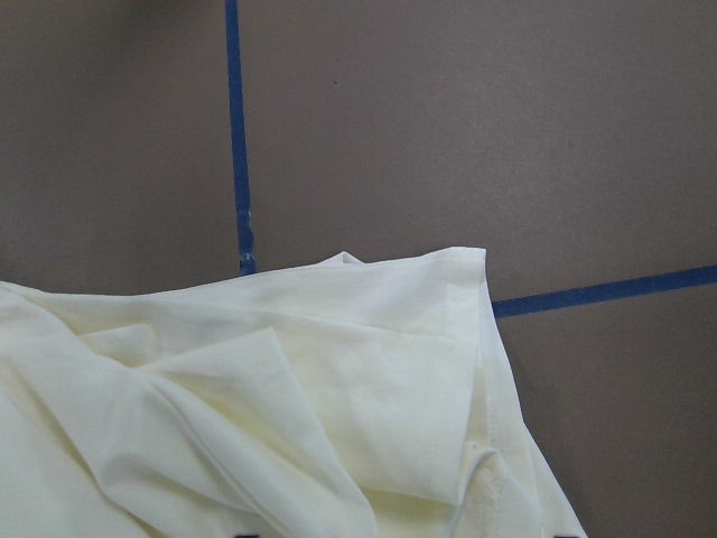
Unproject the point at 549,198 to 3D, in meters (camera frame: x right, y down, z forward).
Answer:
(0.117, -0.042, 0.320)

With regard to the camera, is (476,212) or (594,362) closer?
(594,362)

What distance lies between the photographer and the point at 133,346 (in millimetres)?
279

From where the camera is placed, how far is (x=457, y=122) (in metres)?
0.349

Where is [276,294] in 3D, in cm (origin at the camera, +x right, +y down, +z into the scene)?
(-4.9, 1.6, 30.0)

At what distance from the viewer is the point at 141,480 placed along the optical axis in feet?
0.798

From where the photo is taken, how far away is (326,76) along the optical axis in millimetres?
376

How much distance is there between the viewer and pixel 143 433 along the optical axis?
0.248 m

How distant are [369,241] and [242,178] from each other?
0.330ft

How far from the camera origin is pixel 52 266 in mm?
344

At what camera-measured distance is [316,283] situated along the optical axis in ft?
0.989

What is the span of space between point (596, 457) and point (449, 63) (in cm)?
27.0

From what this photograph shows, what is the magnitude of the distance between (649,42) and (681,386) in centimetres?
23.5

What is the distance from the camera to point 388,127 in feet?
1.161

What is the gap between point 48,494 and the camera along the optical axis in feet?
0.770

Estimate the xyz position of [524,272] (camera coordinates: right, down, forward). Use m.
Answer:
(0.097, 0.003, 0.304)

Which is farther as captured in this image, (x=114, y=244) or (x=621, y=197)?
(x=114, y=244)

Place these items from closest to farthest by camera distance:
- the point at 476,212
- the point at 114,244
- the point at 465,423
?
the point at 465,423 → the point at 476,212 → the point at 114,244

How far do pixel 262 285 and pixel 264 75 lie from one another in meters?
0.171

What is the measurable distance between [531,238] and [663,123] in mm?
119

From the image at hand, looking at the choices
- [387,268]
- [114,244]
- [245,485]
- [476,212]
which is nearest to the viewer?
[245,485]

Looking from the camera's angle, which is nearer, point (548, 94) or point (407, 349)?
point (407, 349)

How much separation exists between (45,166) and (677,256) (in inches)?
16.69
